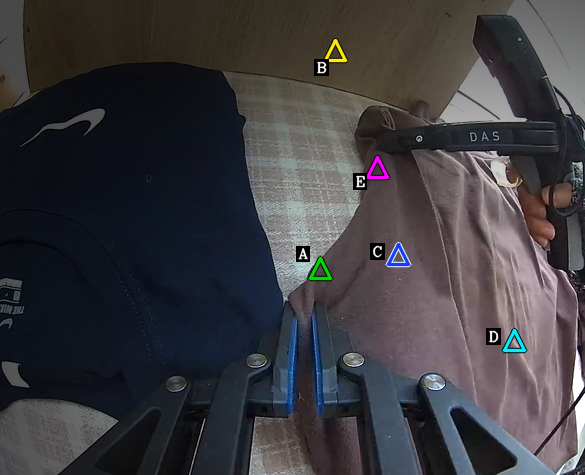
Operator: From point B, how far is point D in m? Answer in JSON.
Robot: {"estimate_m": 0.336}
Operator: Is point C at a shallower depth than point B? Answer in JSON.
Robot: {"estimate": true}
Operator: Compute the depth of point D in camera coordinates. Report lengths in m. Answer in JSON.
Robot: {"estimate_m": 0.161}
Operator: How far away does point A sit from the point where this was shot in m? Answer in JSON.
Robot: {"estimate_m": 0.154}
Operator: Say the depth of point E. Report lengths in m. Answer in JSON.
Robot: {"estimate_m": 0.201}
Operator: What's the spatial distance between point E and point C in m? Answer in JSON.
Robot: {"estimate_m": 0.080}
